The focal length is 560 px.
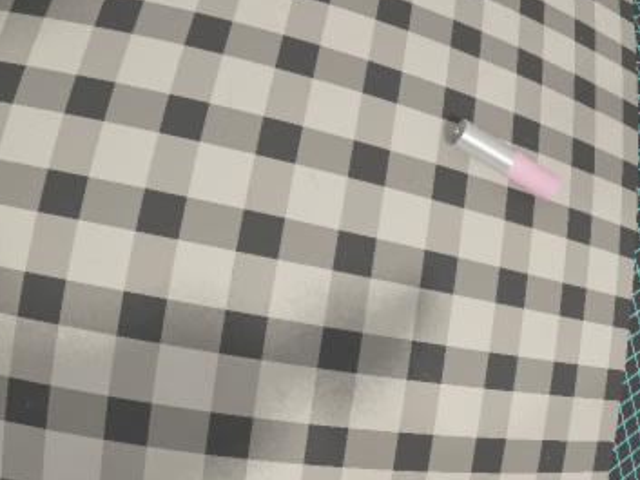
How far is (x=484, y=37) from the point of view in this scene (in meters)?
0.20

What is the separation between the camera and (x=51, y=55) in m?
0.16

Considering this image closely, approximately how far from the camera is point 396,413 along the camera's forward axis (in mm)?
173

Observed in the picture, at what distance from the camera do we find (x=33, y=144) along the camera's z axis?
0.15 meters

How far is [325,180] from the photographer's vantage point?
6.96 inches

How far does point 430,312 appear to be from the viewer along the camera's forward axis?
0.18m

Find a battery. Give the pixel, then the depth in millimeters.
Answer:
(504, 160), 187 millimeters

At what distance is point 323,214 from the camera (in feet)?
0.57

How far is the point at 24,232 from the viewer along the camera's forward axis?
14.8cm
